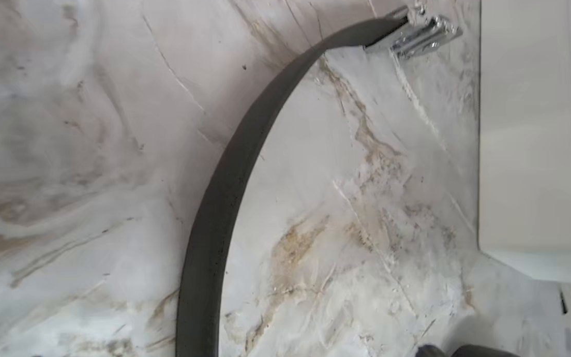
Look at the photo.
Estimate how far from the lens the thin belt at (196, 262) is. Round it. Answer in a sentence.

The image puts the thin belt at (196, 262) at a depth of 6 inches.

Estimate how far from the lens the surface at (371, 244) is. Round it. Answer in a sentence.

The image puts the surface at (371, 244) at a depth of 11 inches.

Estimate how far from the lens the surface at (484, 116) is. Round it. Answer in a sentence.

The image puts the surface at (484, 116) at a depth of 17 inches.

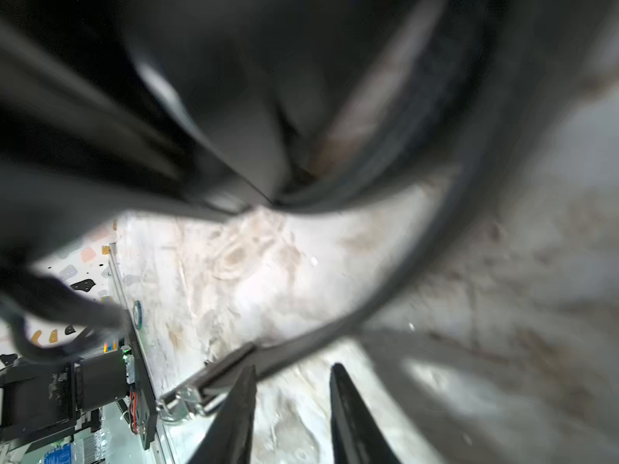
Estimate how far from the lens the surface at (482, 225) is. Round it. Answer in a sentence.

The image puts the surface at (482, 225) at a depth of 3 inches.

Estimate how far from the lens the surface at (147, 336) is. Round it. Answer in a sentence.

The image puts the surface at (147, 336) at a depth of 13 inches.

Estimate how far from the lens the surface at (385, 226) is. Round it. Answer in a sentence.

The image puts the surface at (385, 226) at a depth of 4 inches.

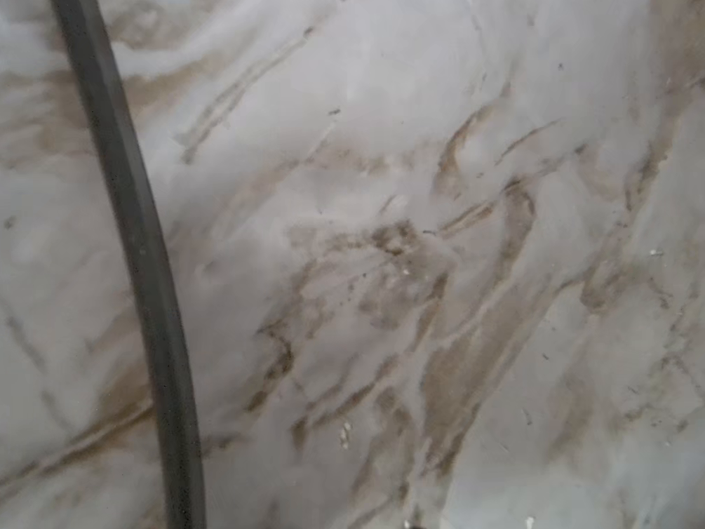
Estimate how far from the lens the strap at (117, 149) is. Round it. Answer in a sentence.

The image puts the strap at (117, 149) at a depth of 3 inches.

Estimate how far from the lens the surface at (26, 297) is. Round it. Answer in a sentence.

The image puts the surface at (26, 297) at a depth of 3 inches.

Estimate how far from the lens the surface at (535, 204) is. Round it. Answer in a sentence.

The image puts the surface at (535, 204) at a depth of 5 inches.

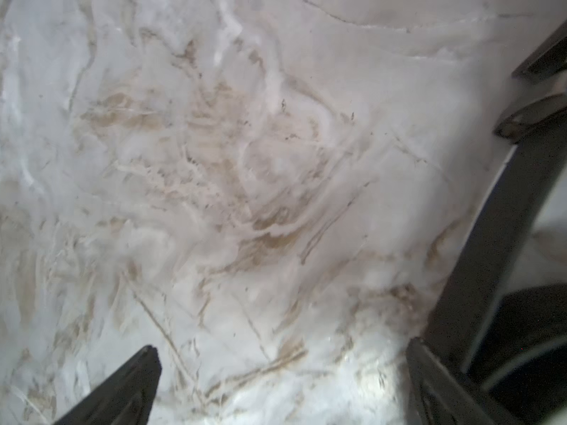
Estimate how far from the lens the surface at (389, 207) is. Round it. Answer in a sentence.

The image puts the surface at (389, 207) at a depth of 4 inches.

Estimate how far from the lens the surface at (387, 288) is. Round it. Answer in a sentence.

The image puts the surface at (387, 288) at a depth of 5 inches.

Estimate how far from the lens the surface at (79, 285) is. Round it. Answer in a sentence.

The image puts the surface at (79, 285) at a depth of 7 inches.

